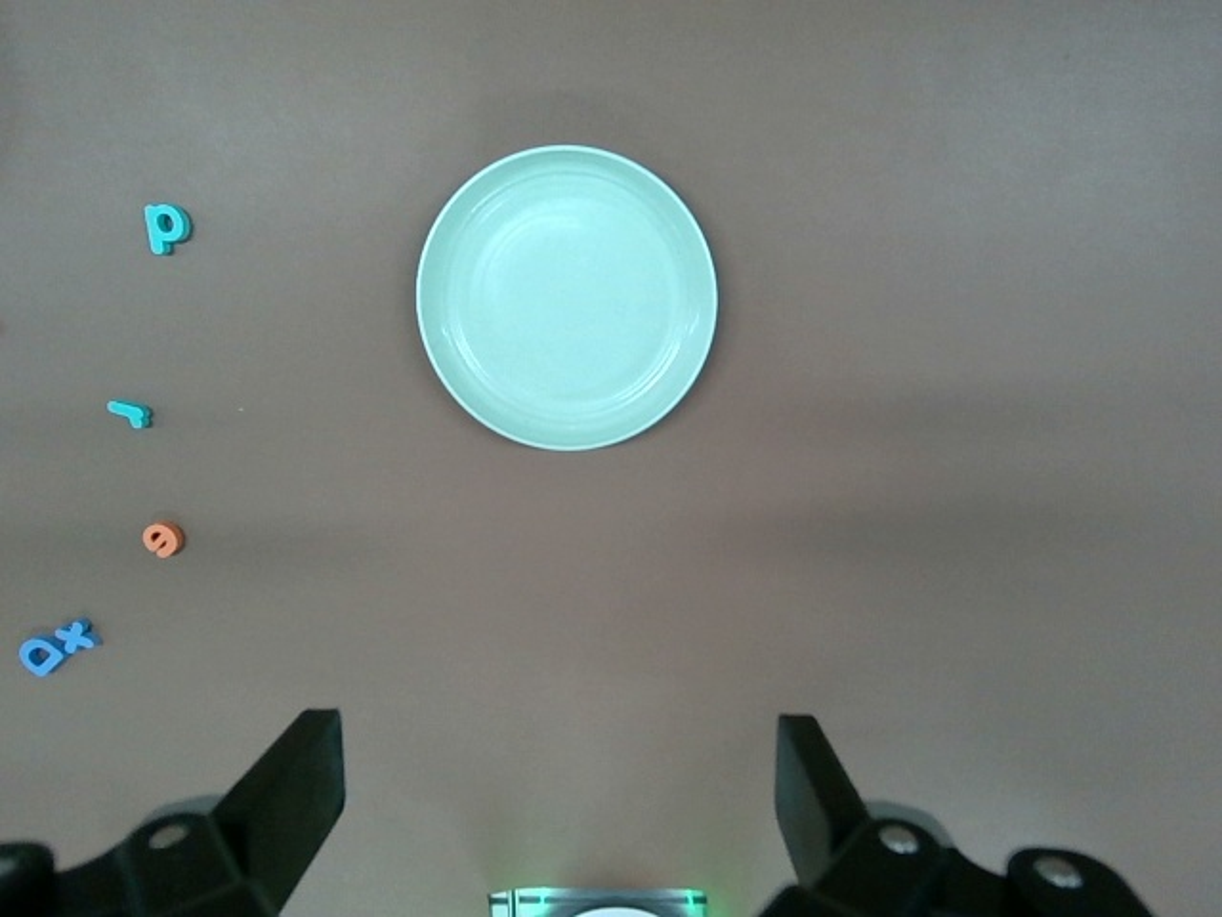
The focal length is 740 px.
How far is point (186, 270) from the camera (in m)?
0.506
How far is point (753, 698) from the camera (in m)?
0.602
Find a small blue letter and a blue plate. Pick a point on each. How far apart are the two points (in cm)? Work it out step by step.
Small blue letter: pixel (167, 224), depth ≈ 49.7 cm
Blue plate: pixel (566, 281), depth ≈ 50.4 cm
Offset in the image plane ≈ 27.3 cm
Depth offset = 50.4 − 49.7 = 0.7 cm
Total distance = √(offset in the image plane² + depth offset²) = √(27.3² + 0.7²) = 27.3 cm
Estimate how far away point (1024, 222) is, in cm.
49.6
